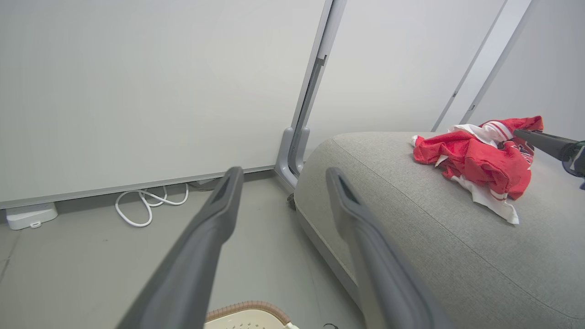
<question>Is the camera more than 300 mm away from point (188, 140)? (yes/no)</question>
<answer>Yes</answer>
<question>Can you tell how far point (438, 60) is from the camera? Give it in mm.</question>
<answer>1047 mm</answer>
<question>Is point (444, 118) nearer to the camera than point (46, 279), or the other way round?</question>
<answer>Point (46, 279)</answer>
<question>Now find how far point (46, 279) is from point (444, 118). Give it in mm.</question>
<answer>1790 mm</answer>
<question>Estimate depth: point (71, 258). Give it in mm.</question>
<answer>471 mm</answer>
